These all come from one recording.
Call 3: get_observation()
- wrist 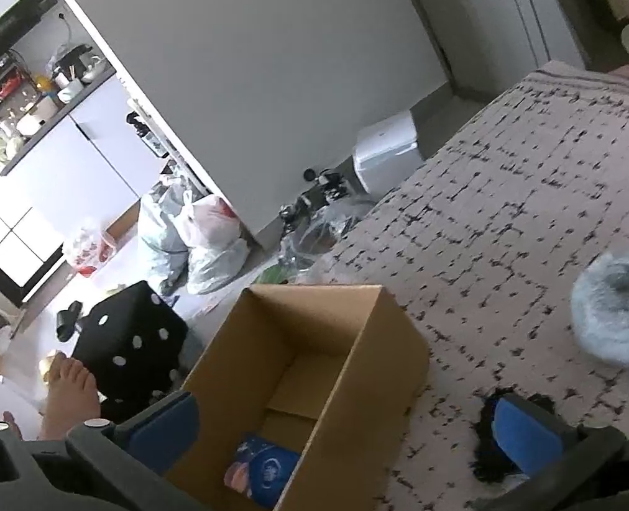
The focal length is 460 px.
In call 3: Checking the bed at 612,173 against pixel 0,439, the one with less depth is pixel 0,439.
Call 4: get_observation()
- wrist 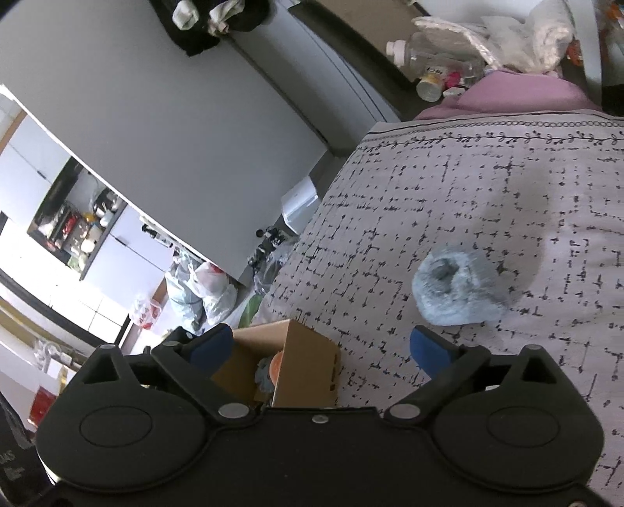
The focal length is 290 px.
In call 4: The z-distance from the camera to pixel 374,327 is 1 foot.
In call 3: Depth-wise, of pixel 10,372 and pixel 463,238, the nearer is pixel 463,238.
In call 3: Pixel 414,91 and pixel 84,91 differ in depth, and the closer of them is pixel 414,91.
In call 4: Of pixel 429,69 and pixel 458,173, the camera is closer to pixel 458,173.
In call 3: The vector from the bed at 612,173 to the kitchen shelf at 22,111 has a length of 9 feet.
